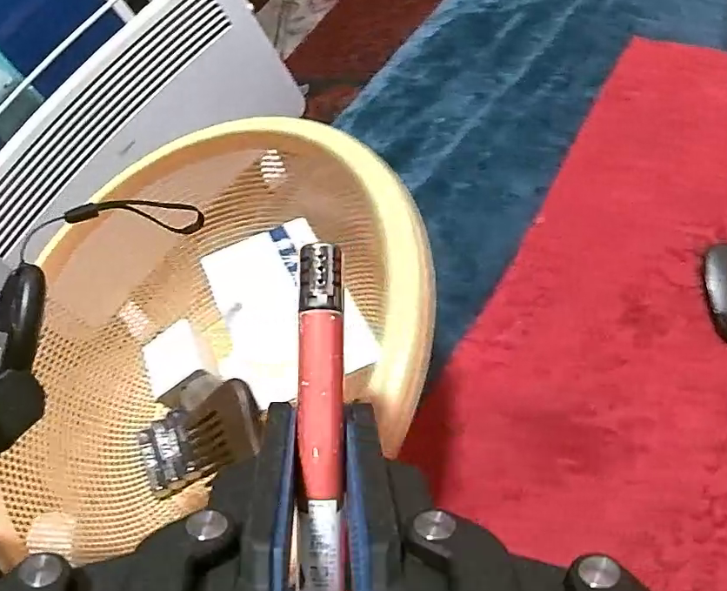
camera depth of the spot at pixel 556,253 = 28.9 centimeters.
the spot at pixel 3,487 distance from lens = 22.9 centimeters.
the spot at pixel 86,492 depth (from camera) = 27.7 centimeters.
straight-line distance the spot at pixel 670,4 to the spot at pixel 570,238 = 29.5 centimeters.
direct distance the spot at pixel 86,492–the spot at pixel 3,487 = 5.7 centimeters.
